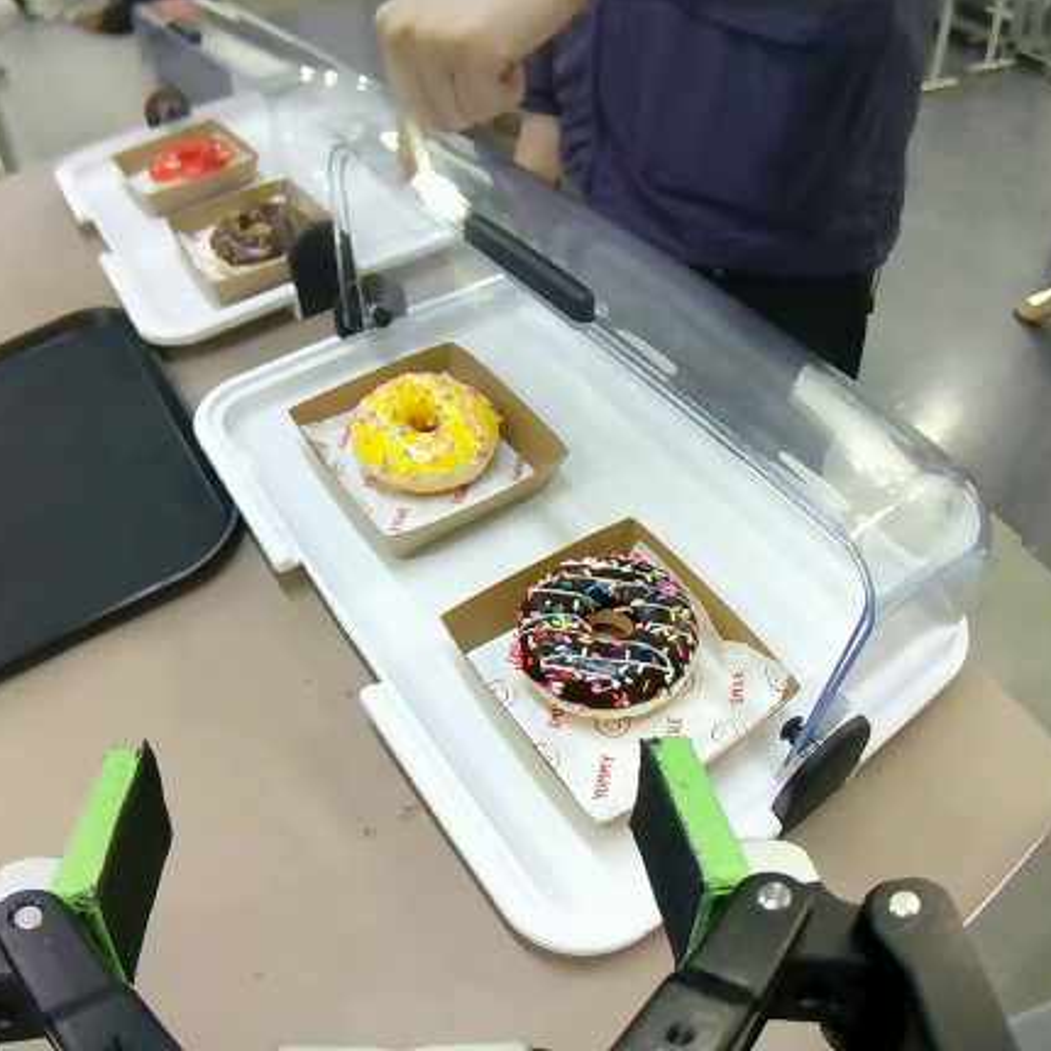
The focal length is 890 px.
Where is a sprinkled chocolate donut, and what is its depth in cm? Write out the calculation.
Position in the image: (592, 670)
Edge pixels: (519, 635), (697, 635)
Apparent span = 697 − 519 = 178 px
Real span ≈ 9.1 cm
Depth = focal length × real span / apparent span = 890 × 9.1 / 178 = 45.5 cm
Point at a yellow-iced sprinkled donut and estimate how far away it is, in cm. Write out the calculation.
Position in the image: (424, 428)
Edge pixels: (353, 433), (497, 433)
Apparent span = 497 − 353 = 144 px
Real span ≈ 8.8 cm
Depth = focal length × real span / apparent span = 890 × 8.8 / 144 = 54.4 cm
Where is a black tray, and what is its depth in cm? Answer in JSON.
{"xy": [45, 494], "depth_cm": 59.7}
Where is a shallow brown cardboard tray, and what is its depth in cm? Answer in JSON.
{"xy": [538, 446], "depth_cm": 54.9}
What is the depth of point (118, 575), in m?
0.545
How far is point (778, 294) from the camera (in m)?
0.718
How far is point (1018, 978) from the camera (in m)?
0.902
